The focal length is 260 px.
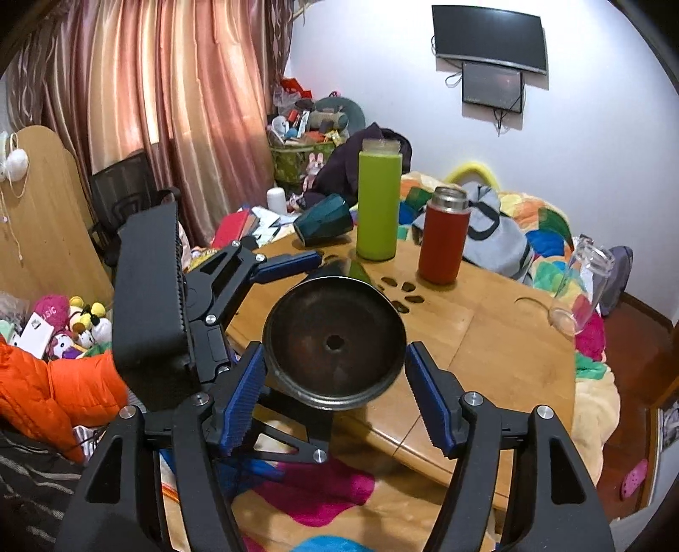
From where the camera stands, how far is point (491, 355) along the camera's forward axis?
236 mm

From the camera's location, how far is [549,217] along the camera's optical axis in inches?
26.17

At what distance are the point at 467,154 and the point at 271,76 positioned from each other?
1706mm

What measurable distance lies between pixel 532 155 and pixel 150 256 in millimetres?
1871

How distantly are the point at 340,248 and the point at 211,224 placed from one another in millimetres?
1660

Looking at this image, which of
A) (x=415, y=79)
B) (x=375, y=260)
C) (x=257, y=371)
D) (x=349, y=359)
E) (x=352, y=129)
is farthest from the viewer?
(x=352, y=129)

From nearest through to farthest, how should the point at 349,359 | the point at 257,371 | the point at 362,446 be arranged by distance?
the point at 257,371 < the point at 349,359 < the point at 362,446

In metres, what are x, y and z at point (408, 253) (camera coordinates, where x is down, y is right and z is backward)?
(-0.048, 0.125, -0.422)

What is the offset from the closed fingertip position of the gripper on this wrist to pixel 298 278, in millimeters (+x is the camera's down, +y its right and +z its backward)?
(-42, -49, -232)

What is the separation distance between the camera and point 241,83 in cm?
144.9

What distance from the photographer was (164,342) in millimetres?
68

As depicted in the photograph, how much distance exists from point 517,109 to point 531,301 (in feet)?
4.897

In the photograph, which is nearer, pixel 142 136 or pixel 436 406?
pixel 436 406

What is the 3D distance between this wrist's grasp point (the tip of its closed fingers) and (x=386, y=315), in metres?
0.033

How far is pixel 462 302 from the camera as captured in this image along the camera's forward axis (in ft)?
1.027

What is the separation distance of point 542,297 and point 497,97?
58.83 inches

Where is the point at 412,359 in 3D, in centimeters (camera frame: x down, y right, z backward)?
(3.1, 3.2, -10.1)

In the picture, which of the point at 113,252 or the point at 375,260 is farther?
the point at 113,252

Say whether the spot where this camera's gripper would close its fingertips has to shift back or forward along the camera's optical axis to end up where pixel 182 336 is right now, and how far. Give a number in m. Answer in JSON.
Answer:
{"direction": "back", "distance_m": 0.057}

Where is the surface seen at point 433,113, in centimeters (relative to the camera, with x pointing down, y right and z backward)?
(-115.0, 67.9, -142.4)

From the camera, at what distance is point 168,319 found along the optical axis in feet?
0.238

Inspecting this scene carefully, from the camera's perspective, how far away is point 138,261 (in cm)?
8.2

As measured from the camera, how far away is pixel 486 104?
1.118 metres

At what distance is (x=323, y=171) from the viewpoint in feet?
3.741

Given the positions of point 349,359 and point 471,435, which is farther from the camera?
point 349,359

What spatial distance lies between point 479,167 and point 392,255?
5.001ft

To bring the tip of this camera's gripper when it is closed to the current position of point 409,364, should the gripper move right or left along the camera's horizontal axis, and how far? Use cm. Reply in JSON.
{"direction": "right", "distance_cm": 3.1}
